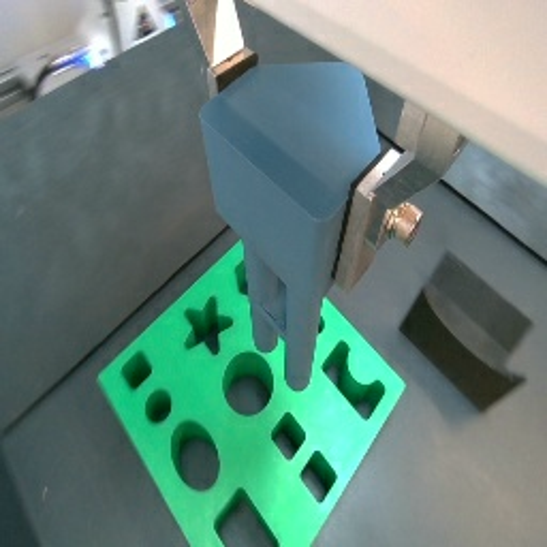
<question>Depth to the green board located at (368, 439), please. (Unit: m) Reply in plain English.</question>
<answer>In this image, the depth of the green board located at (368, 439) is roughly 0.326 meters.</answer>
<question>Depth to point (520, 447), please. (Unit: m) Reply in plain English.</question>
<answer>In this image, the depth of point (520, 447) is roughly 0.375 meters.</answer>
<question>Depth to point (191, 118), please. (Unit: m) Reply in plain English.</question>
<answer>In this image, the depth of point (191, 118) is roughly 0.463 meters.</answer>
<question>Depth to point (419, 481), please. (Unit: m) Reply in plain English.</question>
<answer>In this image, the depth of point (419, 481) is roughly 0.357 meters.</answer>
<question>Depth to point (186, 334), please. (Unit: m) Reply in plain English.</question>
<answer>In this image, the depth of point (186, 334) is roughly 0.368 meters.</answer>
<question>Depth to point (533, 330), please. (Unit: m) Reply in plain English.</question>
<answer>In this image, the depth of point (533, 330) is roughly 0.442 meters.</answer>
